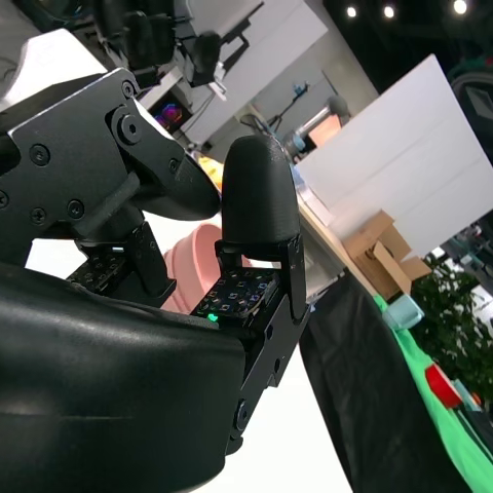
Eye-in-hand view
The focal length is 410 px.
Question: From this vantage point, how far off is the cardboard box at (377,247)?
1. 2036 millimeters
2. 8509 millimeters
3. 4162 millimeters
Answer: 1

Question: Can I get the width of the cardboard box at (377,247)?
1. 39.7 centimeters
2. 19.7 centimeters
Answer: 1

